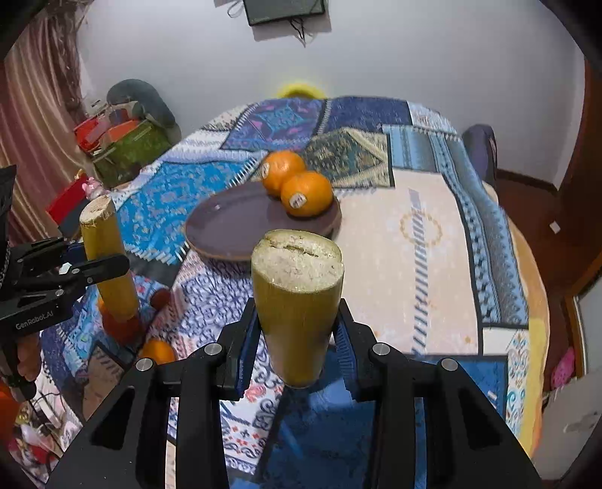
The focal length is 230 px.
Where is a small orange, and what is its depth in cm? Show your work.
Location: (306, 196)
Endpoints: (281, 201), (331, 187)
Size in pixels = sqrt((331 - 281)**2 + (201 - 187)**2) = 52 px
Physical size ~ 6.1 cm
Depth = focal length * physical size / size in pixels = 230 * 6.1 / 52 = 27.0 cm
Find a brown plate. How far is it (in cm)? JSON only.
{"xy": [224, 228], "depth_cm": 28.4}
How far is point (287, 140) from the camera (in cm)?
46.6
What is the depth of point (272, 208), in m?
0.305
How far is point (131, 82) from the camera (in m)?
0.936
